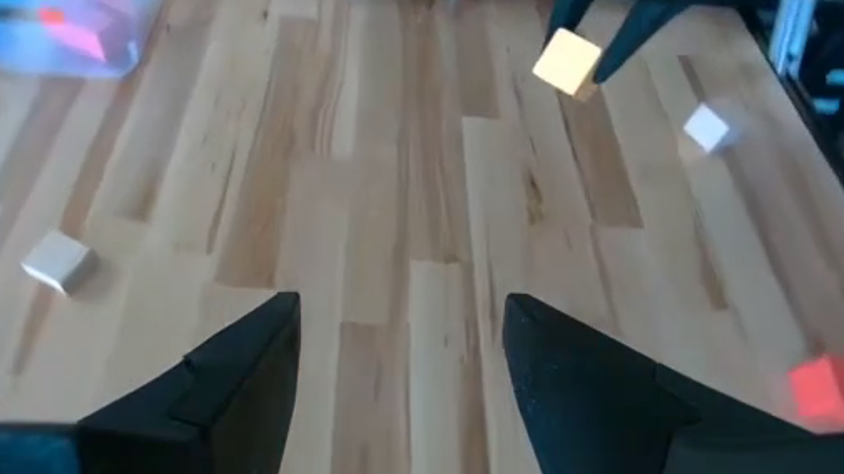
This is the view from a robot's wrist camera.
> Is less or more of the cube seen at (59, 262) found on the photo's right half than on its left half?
Less
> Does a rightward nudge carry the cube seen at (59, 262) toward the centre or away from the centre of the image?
Toward the centre
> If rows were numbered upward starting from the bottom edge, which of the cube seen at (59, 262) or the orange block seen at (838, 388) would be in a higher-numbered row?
The cube
